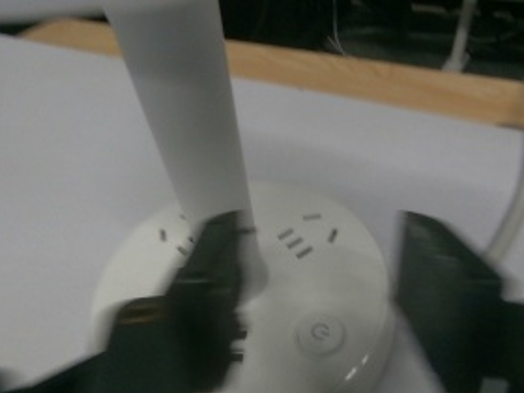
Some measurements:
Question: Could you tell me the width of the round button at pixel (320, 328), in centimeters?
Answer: 1.6 cm

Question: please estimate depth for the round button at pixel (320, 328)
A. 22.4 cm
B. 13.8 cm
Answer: B

